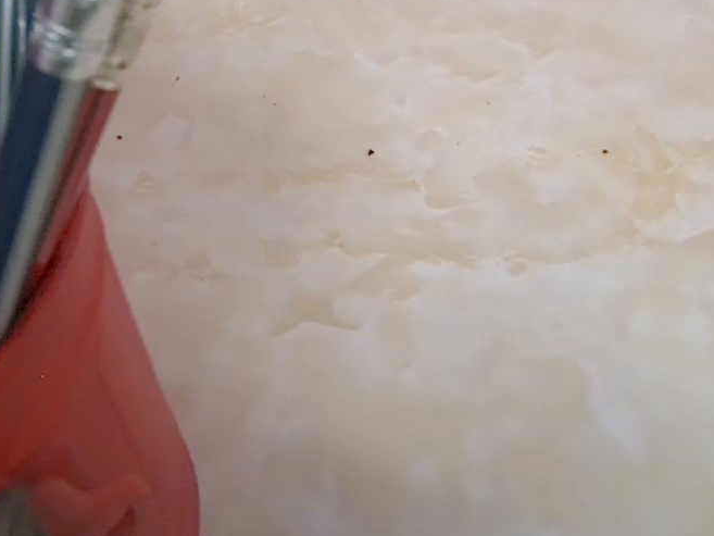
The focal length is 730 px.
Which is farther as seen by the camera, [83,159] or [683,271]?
[683,271]

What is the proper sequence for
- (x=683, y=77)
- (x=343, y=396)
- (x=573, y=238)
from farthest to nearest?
1. (x=683, y=77)
2. (x=573, y=238)
3. (x=343, y=396)

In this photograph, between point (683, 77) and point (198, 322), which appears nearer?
point (198, 322)

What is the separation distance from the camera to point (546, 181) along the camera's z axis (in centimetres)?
26.9

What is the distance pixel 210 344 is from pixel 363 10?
6.76 inches

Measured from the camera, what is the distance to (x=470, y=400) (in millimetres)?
222

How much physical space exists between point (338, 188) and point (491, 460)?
10.5cm

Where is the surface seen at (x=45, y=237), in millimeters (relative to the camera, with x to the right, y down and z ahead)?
(-39, -4, 95)

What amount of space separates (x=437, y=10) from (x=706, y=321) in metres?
0.176

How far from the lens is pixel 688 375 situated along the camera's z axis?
224mm

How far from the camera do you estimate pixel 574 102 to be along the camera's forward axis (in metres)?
0.293

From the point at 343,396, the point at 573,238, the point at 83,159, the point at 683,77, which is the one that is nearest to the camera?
the point at 83,159

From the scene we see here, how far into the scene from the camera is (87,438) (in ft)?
0.420

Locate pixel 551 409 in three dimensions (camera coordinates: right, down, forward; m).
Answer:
(0.056, 0.036, 0.220)

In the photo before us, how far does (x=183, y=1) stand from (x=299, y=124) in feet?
0.338

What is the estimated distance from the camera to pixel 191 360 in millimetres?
232

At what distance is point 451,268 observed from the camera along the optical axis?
0.815 ft

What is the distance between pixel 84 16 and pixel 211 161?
8.15 inches

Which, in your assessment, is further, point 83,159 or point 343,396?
point 343,396

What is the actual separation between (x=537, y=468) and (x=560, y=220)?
0.084 meters

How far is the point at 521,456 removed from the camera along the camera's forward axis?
0.213 metres

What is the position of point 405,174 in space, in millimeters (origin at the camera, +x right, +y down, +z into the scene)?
(18, -34, 272)

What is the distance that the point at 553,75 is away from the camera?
302 millimetres
